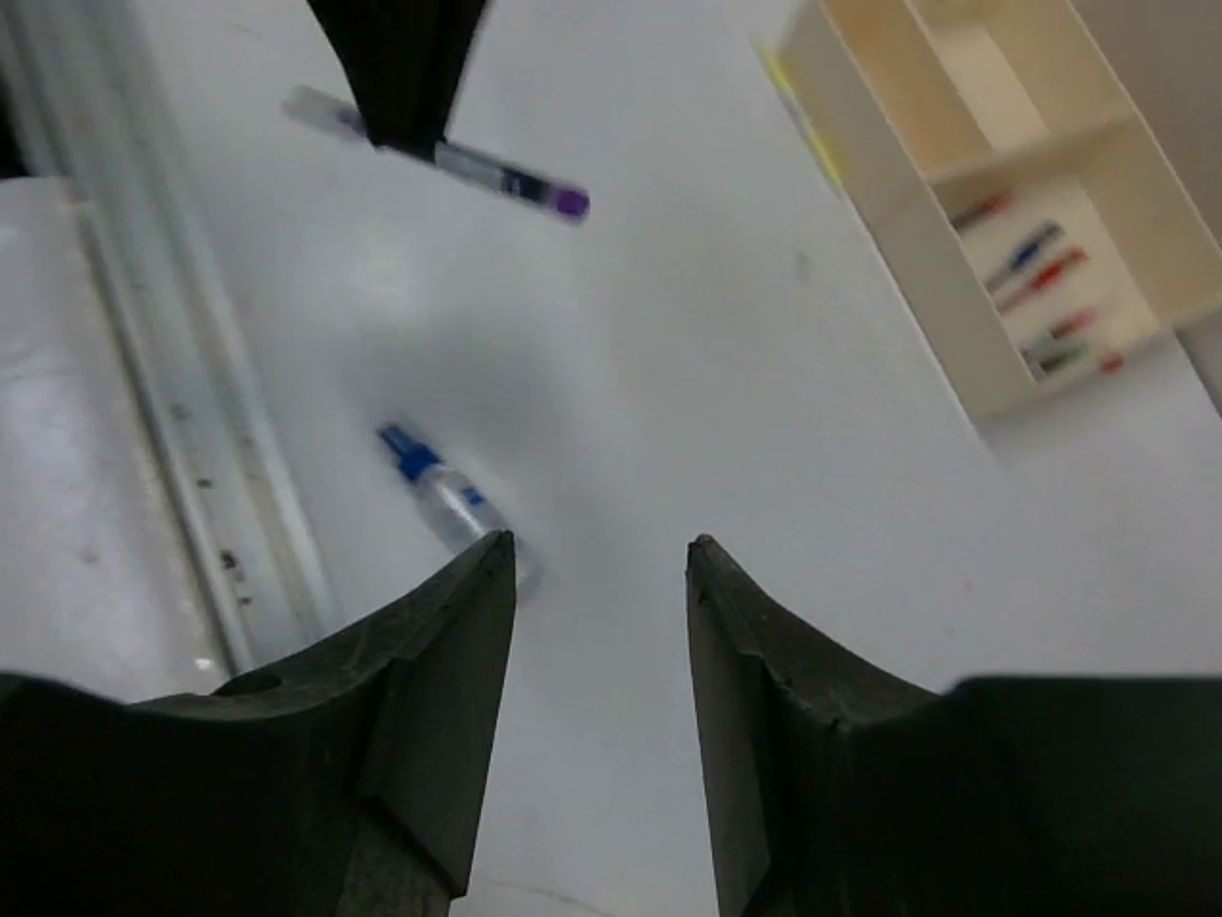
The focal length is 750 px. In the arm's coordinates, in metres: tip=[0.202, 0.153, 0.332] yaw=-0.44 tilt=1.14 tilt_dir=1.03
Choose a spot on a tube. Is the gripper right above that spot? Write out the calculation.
Tube: pixel (445, 493)
Going straight down, the gripper lands at: (506, 615)
Gap right in the image: about -0.040 m
Gap up in the image: about 0.068 m
Image right, in the arm's axes = (cos(yaw), sin(yaw)) = (cos(-0.44), sin(-0.44)) = (0.905, -0.426)
Image up, in the arm's axes = (-sin(yaw), cos(yaw)) = (0.426, 0.905)
Move = gap right * image right + gap up * image up = -0.040 * (0.905, -0.426) + 0.068 * (0.426, 0.905) = (-0.007, 0.079) m
New position = tip + move = (0.202, 0.153) + (-0.007, 0.079) = (0.195, 0.232) m
Length of the move = sqrt((-0.007)^2 + 0.079^2) = 0.079 m
Lined up (within 0.02 m)? 0.079 >= 0.02, so no
